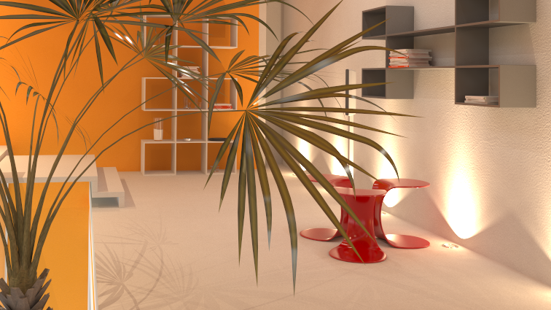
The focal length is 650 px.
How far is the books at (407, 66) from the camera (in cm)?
523.9
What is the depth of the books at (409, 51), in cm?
524.6
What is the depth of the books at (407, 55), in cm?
525.4
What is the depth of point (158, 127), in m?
8.11
